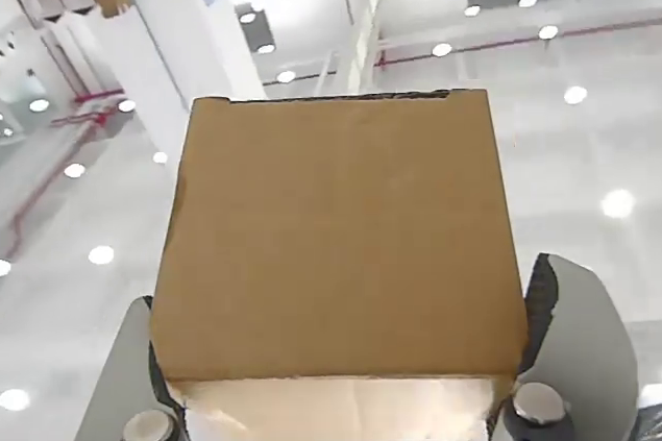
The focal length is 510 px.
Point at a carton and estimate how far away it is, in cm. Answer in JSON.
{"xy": [335, 234], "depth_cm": 11.1}
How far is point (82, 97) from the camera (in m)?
6.21
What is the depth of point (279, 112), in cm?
12.5
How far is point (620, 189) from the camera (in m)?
4.49
